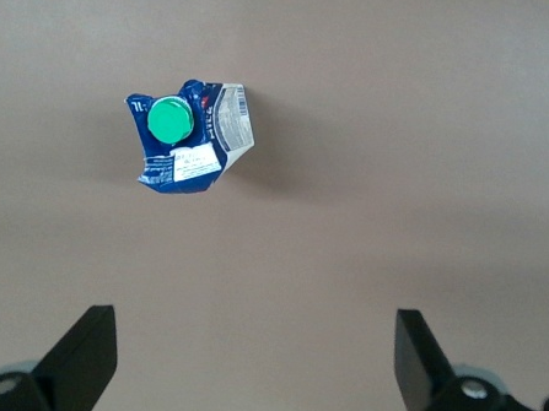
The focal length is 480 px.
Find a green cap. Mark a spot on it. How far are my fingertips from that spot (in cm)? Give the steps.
Where the fingertips would meet: at (260, 320), depth ≈ 16.4 cm
Green cap: at (170, 118), depth ≈ 33.9 cm
Ahead = object depth − fingertip depth = 33.9 − 16.4 = 17.5 cm
Right of the fingertips ≈ -7.6 cm
Down from the fingertips ≈ -8.1 cm
Distance = √(ahead² + right² + down²) = √(17.5² + (-7.6)² + (-8.1)²) = 20.7 cm
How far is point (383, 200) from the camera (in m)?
0.55
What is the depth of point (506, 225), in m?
0.54
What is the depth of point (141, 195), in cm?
55.4
